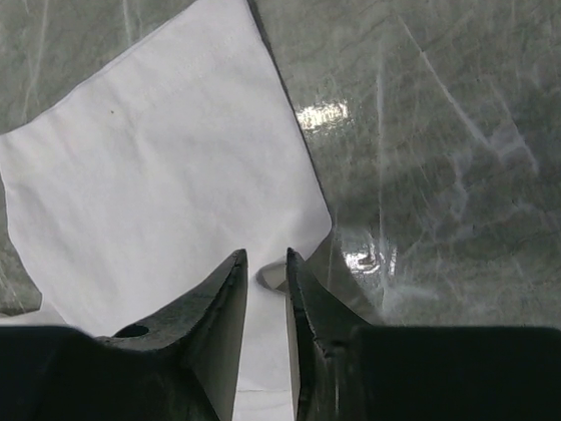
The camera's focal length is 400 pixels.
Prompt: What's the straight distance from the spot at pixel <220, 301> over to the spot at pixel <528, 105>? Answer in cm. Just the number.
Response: 11.3

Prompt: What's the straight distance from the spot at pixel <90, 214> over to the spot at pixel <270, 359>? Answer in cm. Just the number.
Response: 13.0

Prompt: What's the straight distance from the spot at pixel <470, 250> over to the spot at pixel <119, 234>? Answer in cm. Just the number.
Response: 17.8

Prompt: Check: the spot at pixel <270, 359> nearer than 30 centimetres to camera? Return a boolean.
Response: True

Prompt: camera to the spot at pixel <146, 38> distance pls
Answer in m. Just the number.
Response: 0.172

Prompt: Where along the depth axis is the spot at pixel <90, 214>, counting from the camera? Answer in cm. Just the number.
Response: 22.5

